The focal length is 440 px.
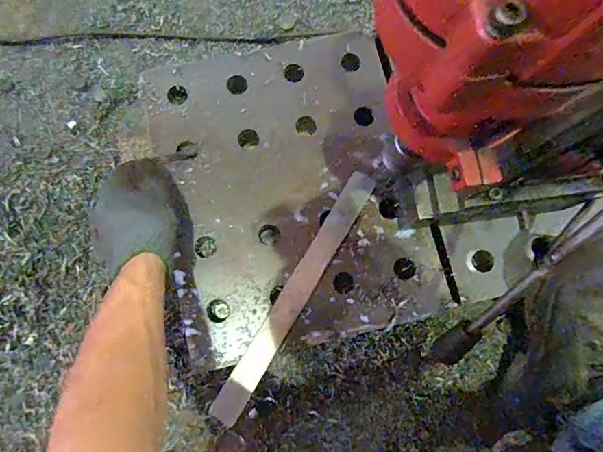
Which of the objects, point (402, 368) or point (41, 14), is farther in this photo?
point (41, 14)

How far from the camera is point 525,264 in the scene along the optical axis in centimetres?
53.0

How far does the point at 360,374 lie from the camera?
582 millimetres

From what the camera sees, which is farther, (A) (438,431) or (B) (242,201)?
(A) (438,431)

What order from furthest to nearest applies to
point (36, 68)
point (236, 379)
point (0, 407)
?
point (36, 68) > point (0, 407) > point (236, 379)

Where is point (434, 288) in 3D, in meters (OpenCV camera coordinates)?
(0.154, 0.073, 0.519)

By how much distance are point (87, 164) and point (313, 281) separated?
36.2 centimetres

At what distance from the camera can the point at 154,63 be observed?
0.637 metres

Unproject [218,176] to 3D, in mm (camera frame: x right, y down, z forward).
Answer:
(-101, -60, 531)

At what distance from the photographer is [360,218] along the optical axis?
20.75 inches

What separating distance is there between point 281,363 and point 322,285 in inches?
5.59

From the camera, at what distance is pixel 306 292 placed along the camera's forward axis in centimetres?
50.6

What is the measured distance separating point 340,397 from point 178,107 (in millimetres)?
424

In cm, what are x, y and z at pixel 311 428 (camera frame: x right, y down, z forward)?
(1.3, 26.4, 57.7)

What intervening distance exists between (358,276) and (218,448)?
28.8 cm

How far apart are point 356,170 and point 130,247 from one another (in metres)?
0.282

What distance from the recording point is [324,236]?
1.705ft

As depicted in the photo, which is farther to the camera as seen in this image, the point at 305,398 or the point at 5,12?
the point at 5,12

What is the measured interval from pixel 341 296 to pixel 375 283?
0.142 ft

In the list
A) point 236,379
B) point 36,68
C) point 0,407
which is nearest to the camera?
point 236,379

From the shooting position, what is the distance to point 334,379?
1.907 feet

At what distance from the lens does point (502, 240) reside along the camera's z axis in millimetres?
531

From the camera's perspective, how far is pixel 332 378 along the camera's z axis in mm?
581
